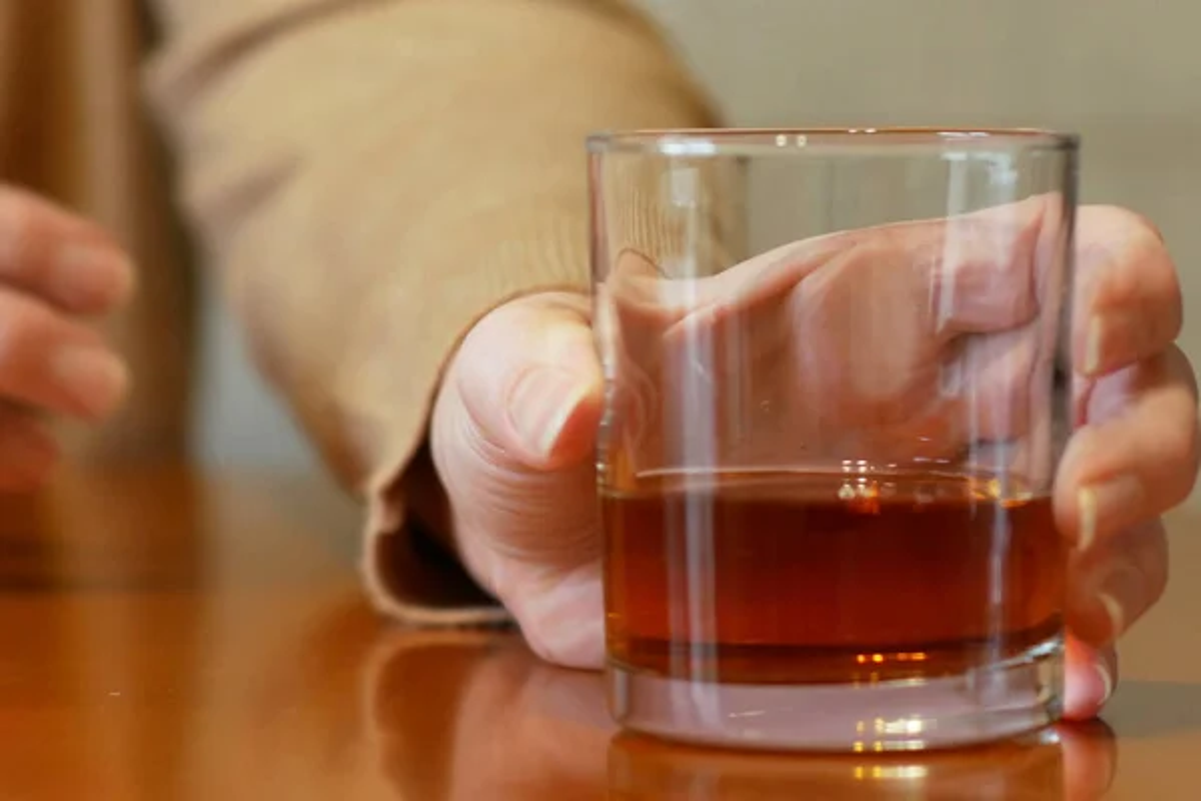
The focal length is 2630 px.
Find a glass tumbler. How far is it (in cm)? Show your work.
Location: (835, 435)
Endpoints: (829, 135), (835, 747)
Span in the image = √((835 - 829)² + (747 - 135)²) = 612 px
Physical span ≈ 9.7 cm
Distance = focal length · physical span / span in the image = 2630 · 9.7 / 612 = 41.7 cm
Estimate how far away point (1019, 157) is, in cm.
41.6
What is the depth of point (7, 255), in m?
0.58
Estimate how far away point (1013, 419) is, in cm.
42.3
